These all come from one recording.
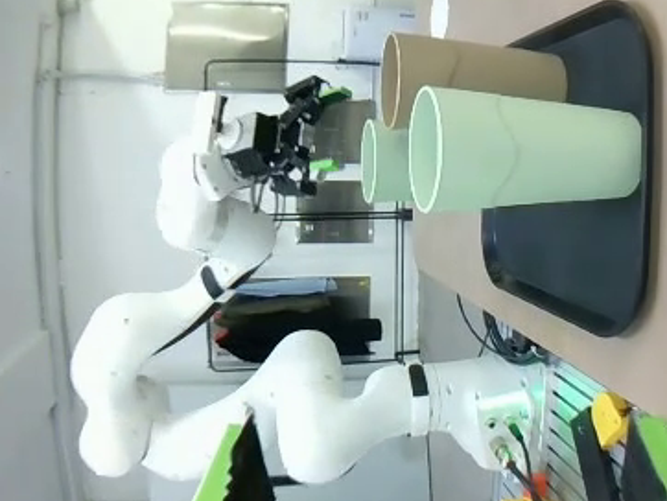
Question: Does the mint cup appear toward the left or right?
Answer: Right.

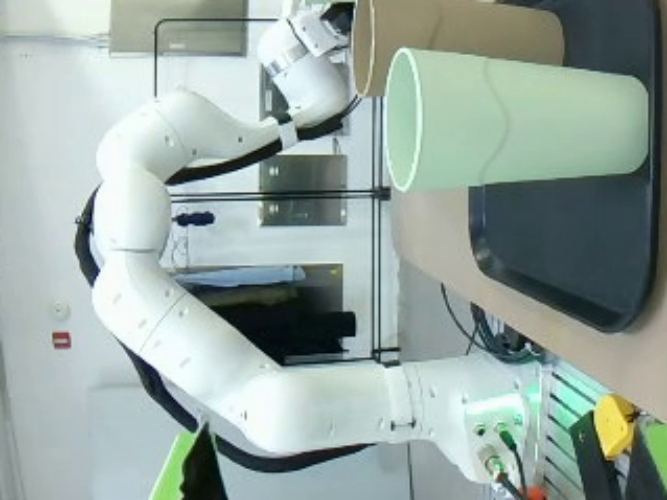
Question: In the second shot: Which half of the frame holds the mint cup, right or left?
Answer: Right.

